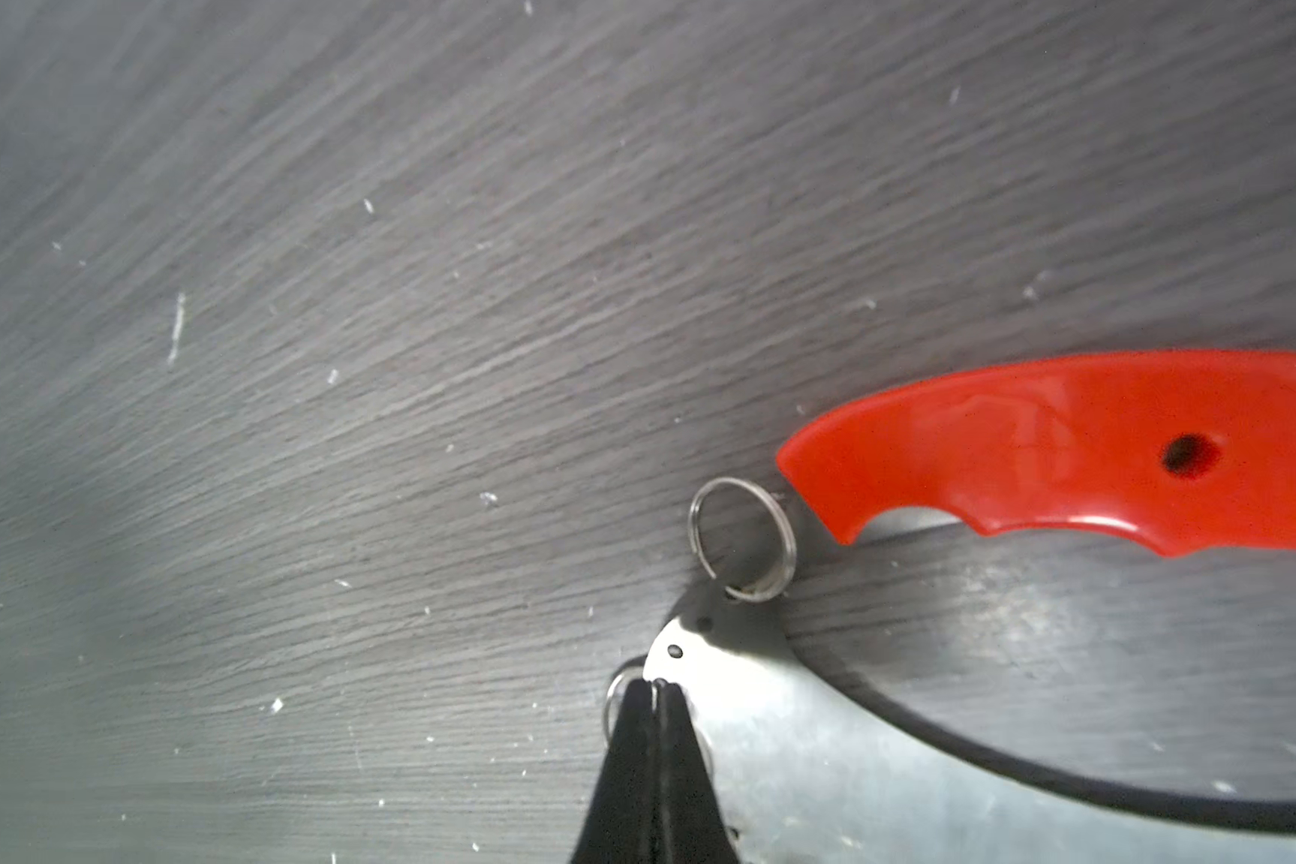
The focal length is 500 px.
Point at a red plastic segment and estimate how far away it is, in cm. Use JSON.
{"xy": [1185, 453], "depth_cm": 7.5}
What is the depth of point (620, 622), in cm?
11.3
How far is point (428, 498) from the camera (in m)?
0.124
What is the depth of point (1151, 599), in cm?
8.0
